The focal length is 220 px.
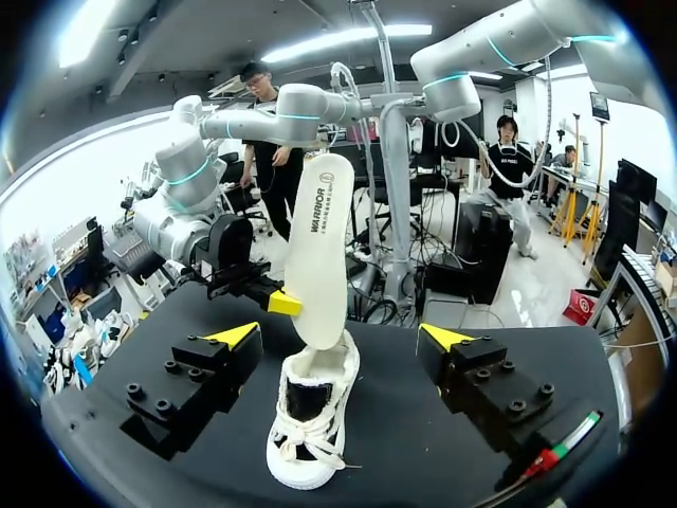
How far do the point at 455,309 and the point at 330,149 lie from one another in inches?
46.12

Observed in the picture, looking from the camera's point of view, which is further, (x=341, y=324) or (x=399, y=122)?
(x=399, y=122)

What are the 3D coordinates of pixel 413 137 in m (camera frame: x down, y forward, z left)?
(-0.498, 0.875, -0.324)

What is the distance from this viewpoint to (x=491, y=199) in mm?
1704

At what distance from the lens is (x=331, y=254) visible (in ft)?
0.821

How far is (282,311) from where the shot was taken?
10.65 inches

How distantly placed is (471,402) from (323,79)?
5.380 metres

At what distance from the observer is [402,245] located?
1.118 meters

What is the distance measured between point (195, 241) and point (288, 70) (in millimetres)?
5236

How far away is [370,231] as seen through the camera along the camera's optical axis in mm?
1228

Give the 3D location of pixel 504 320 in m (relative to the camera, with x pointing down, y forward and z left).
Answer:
(0.476, 1.138, -1.086)

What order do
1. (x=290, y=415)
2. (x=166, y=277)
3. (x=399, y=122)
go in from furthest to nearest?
(x=166, y=277), (x=399, y=122), (x=290, y=415)

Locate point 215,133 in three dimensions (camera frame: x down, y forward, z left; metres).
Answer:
(-0.382, 0.590, 0.417)

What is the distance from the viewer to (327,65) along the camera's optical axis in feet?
11.939

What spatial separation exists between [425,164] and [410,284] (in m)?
0.770

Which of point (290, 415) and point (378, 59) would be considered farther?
point (378, 59)

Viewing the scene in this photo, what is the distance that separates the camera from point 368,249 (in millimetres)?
1377

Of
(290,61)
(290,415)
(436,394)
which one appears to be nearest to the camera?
(290,415)

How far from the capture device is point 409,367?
0.313 metres

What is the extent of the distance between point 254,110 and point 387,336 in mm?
682

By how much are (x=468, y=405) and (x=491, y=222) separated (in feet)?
4.253

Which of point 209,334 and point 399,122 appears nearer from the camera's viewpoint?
point 209,334

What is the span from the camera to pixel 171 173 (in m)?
0.306
